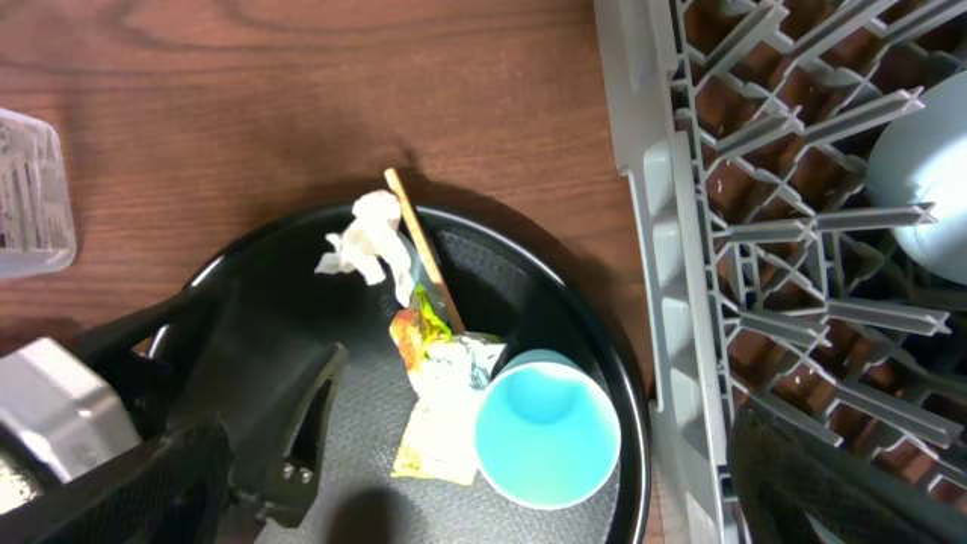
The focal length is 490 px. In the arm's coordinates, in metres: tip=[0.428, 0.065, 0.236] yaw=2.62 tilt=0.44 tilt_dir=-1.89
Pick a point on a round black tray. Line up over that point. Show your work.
Round black tray: pixel (519, 302)
Where the gripper would land: (514, 322)
Gap right in the image: about 0.004 m
Gap up in the image: about 0.014 m
Image right, in the arm's axes = (cos(yaw), sin(yaw)) = (cos(2.62), sin(2.62)) = (-0.867, 0.498)
Image up, in the arm's axes = (-sin(yaw), cos(yaw)) = (-0.498, -0.867)
Move = gap right * image right + gap up * image up = 0.004 * (-0.867, 0.498) + 0.014 * (-0.498, -0.867) = (-0.010, -0.010) m
Goal = tip + move = (0.428, 0.065) + (-0.010, -0.010) = (0.418, 0.055) m
Length of the move = sqrt((-0.010)^2 + (-0.010)^2) = 0.014 m
Lined up to begin with (within 0.02 m)? 0.014 < 0.02, so yes
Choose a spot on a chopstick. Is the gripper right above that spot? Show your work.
Chopstick: pixel (390, 174)
Where the gripper would land: (514, 322)
Gap right in the image: about -0.077 m
Gap up in the image: about 0.095 m
Image right, in the arm's axes = (cos(yaw), sin(yaw)) = (cos(2.62), sin(2.62)) = (-0.867, 0.498)
Image up, in the arm's axes = (-sin(yaw), cos(yaw)) = (-0.498, -0.867)
Move = gap right * image right + gap up * image up = -0.077 * (-0.867, 0.498) + 0.095 * (-0.498, -0.867) = (0.019, -0.121) m
Goal = tip + move = (0.428, 0.065) + (0.019, -0.121) = (0.447, -0.056) m
Length of the move = sqrt(0.019^2 + (-0.121)^2) = 0.122 m
Lined up (within 0.02 m)? 0.122 >= 0.02, so no
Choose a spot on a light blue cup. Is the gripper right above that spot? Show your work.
Light blue cup: pixel (549, 428)
Where the gripper would land: (514, 322)
Gap right in the image: about 0.024 m
Gap up in the image: about -0.067 m
Image right, in the arm's axes = (cos(yaw), sin(yaw)) = (cos(2.62), sin(2.62)) = (-0.867, 0.498)
Image up, in the arm's axes = (-sin(yaw), cos(yaw)) = (-0.498, -0.867)
Move = gap right * image right + gap up * image up = 0.024 * (-0.867, 0.498) + (-0.067) * (-0.498, -0.867) = (0.013, 0.070) m
Goal = tip + move = (0.428, 0.065) + (0.013, 0.070) = (0.441, 0.135) m
Length of the move = sqrt(0.013^2 + 0.070^2) = 0.071 m
Lined up (within 0.02 m)? 0.071 >= 0.02, so no
